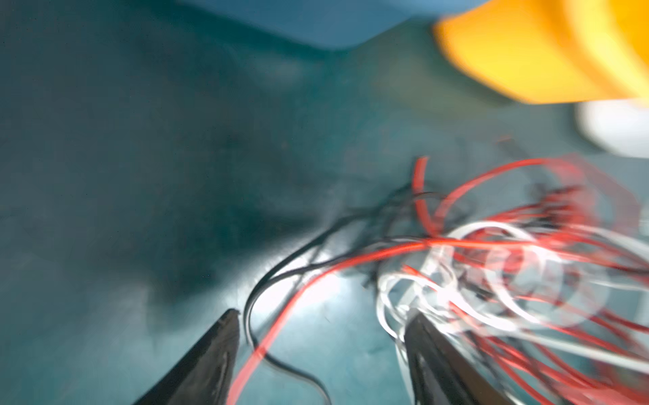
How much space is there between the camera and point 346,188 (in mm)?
132

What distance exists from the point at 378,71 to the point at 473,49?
1.92 inches

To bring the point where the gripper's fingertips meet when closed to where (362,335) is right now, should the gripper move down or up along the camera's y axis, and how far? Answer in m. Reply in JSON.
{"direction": "down", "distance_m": 0.040}

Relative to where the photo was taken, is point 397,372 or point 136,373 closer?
point 136,373

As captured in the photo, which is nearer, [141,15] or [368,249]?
[141,15]

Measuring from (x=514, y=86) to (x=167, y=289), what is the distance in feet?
0.707

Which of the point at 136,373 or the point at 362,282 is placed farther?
the point at 362,282

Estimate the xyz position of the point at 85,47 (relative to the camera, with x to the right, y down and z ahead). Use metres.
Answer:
(-0.084, -0.049, 0.081)

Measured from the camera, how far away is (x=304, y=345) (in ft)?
0.455

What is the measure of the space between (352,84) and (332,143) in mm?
32

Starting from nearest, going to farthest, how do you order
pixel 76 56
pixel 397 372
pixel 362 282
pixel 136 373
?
pixel 76 56, pixel 136 373, pixel 362 282, pixel 397 372

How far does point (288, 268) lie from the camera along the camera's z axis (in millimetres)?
126

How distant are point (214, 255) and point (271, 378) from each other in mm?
81

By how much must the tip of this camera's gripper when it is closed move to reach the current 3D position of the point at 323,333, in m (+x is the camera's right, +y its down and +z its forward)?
(0.003, 0.031, 0.049)

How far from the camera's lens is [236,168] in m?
0.107

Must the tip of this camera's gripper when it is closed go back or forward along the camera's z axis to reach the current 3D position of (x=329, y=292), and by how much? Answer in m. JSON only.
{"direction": "forward", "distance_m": 0.045}

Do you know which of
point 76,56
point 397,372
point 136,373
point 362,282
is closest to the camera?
point 76,56

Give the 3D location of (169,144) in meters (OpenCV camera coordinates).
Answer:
(-0.063, -0.020, 0.096)

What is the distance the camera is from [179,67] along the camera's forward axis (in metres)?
0.092

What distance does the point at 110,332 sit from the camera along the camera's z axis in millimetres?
98

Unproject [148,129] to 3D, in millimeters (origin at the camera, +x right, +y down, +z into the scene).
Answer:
(-69, -25, 92)

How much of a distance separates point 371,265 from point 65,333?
5.88 inches

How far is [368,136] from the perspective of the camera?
0.132m

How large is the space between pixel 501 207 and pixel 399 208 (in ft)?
0.368

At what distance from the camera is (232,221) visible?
11.0 centimetres

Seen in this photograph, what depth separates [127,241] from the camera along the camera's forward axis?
9.6cm

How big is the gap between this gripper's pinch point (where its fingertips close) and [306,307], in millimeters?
43
